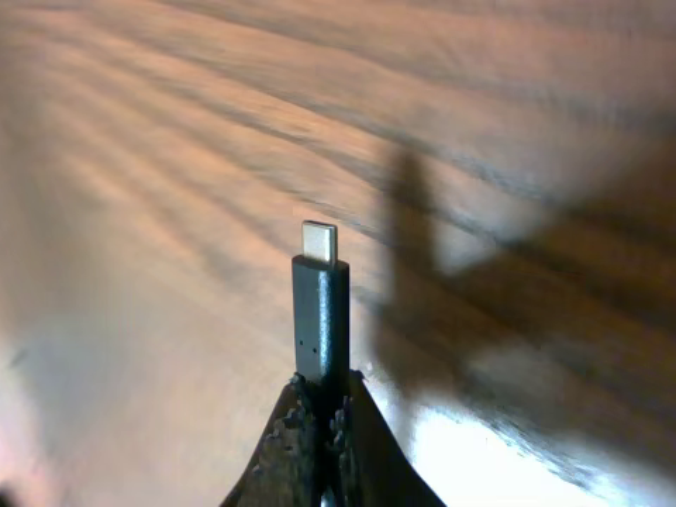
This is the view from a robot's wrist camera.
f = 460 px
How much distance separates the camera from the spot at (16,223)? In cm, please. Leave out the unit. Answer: 23.6
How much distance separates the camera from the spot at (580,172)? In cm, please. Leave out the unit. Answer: 7.2
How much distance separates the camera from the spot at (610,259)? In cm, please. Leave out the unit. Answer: 7.2
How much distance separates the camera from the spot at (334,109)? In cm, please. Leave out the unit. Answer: 9.6
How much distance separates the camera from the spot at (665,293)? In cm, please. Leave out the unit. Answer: 6.9
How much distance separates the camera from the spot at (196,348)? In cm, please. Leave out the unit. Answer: 15.3
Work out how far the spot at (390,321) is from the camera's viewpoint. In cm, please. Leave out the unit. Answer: 10.0
